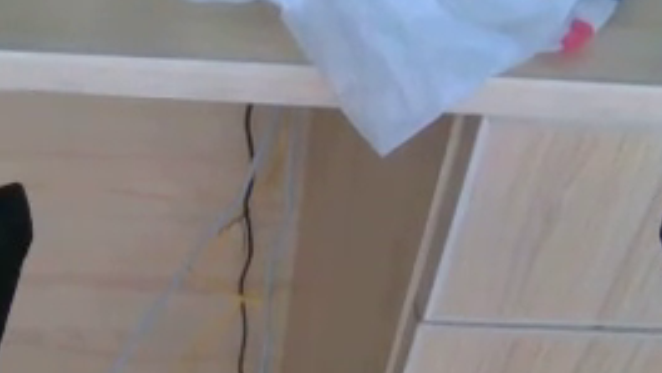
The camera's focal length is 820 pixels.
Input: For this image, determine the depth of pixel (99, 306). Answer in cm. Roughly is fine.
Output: Estimated at 98 cm.
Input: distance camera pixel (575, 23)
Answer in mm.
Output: Its depth is about 334 mm.
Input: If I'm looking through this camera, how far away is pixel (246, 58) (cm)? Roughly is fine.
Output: Depth: 31 cm.
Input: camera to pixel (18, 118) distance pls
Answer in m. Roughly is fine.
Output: Estimated at 0.81 m.
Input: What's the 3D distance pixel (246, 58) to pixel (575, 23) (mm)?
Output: I get 132 mm.
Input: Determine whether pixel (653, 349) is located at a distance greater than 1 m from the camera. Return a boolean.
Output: false
